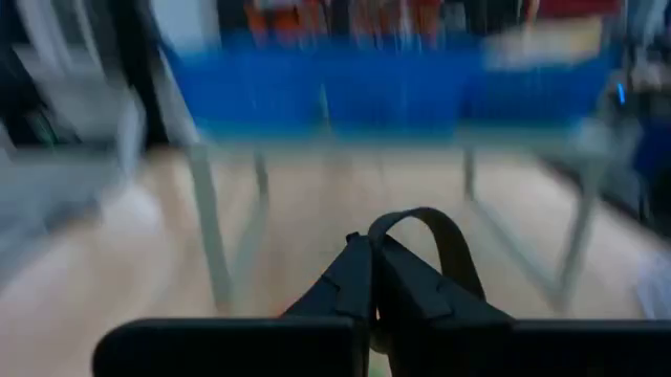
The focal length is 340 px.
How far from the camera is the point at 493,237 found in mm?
398

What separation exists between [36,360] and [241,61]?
0.27 meters

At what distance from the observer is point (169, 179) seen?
0.54 metres

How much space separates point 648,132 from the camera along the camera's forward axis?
8.163 feet

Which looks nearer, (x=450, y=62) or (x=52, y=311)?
(x=450, y=62)

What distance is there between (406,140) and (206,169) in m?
0.15

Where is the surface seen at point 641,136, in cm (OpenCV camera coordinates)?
(232.3, -40.6, 254.7)

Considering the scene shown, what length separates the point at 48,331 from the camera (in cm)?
27.2

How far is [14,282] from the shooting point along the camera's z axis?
0.33 meters

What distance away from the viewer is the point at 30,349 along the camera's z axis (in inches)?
10.14

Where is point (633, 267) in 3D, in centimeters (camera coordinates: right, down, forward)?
(30.9, 8.1, 34.8)

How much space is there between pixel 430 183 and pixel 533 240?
0.567 ft

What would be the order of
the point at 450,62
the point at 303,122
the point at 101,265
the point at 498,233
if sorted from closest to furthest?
the point at 450,62, the point at 303,122, the point at 101,265, the point at 498,233

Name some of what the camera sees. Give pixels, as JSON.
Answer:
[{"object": "black clip", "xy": [425, 235]}]

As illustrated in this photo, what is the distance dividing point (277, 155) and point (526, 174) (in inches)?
18.90

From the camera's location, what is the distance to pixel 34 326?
0.908 ft

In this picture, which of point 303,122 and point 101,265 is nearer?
point 303,122

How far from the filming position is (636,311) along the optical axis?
11.59 inches
